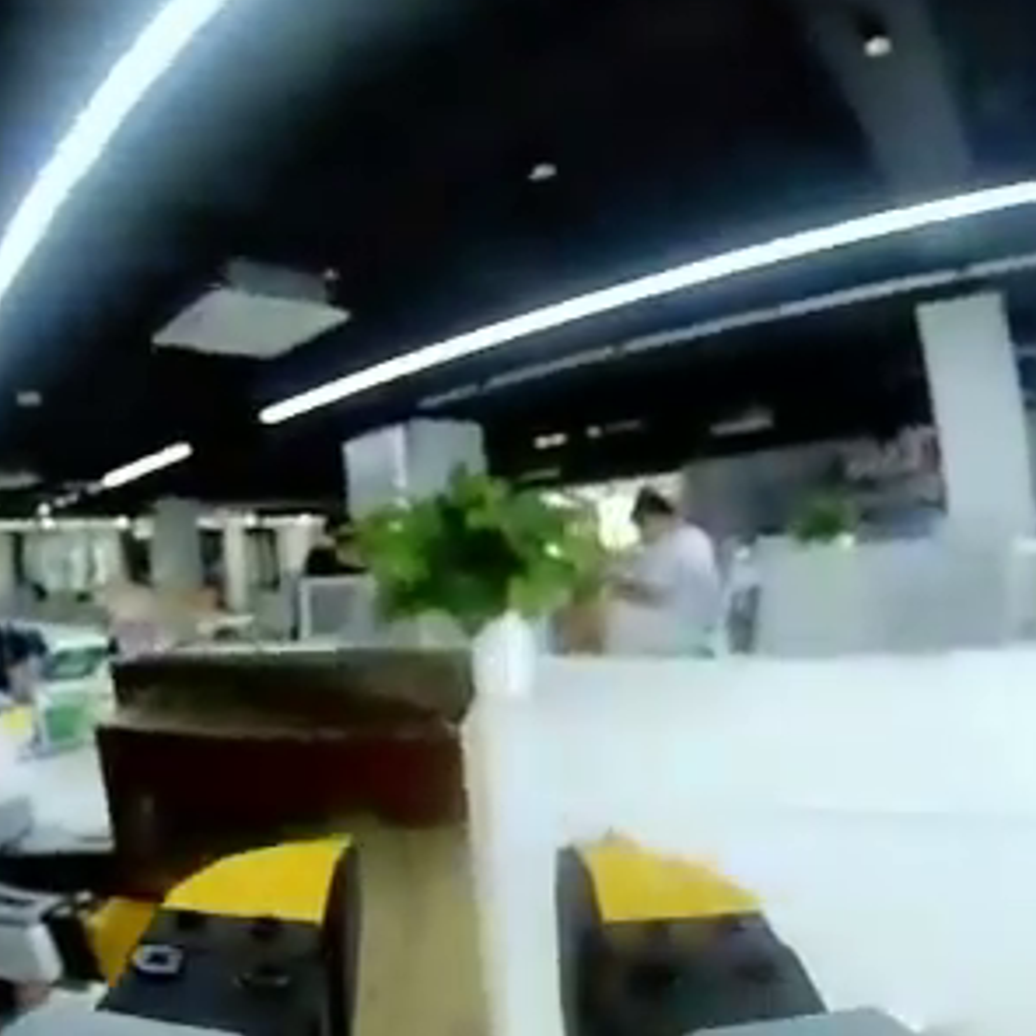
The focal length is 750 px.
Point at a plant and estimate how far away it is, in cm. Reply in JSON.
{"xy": [484, 547], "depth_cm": 97.4}
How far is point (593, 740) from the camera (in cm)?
75.7
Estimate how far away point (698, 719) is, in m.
0.80
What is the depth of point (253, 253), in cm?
377.4
